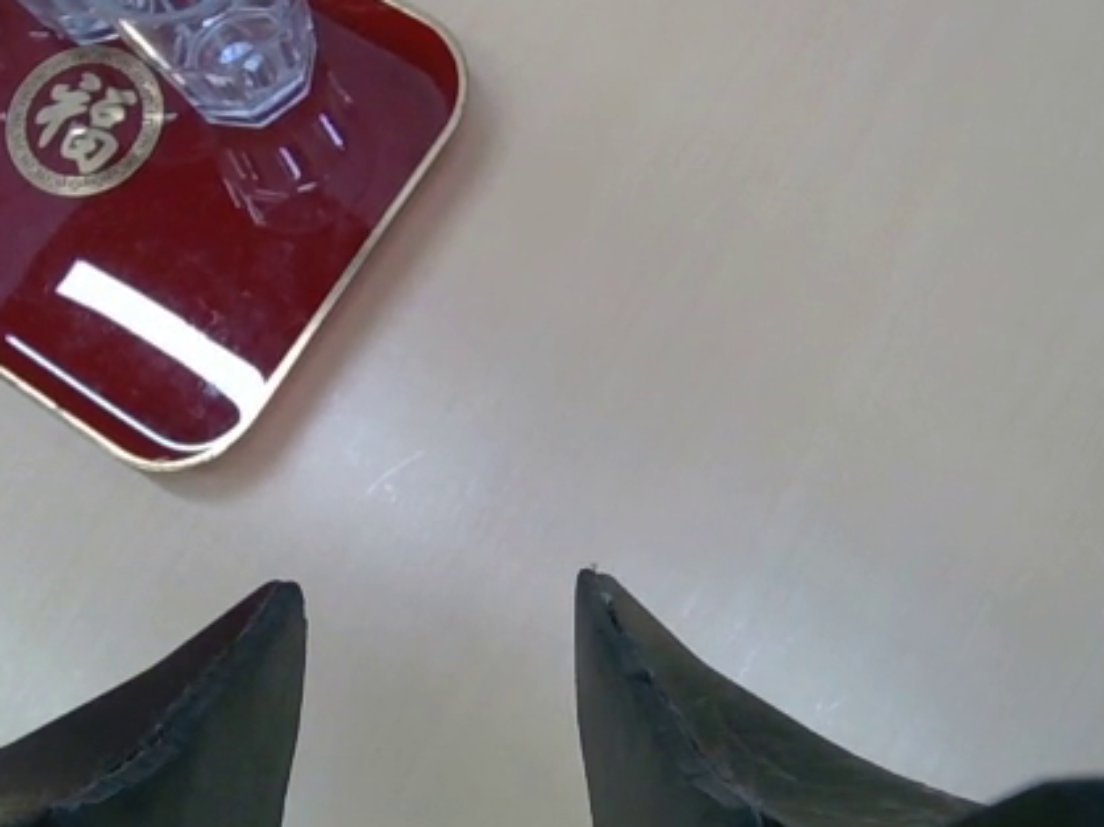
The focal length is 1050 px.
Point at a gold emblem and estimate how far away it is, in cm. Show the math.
Position in the image: (85, 119)
Edges: (6, 122), (162, 122)
Size in pixels = 162 - 6 = 156 px
Actual size ≈ 5.5 cm
Distance from the camera = focal length × actual size / size in pixels = 1050 × 5.5 / 156 = 37.0 cm
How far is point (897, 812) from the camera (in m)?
0.068
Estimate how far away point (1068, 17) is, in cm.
32.6
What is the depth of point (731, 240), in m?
0.322
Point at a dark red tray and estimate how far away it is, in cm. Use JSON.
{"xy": [148, 304], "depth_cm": 33.4}
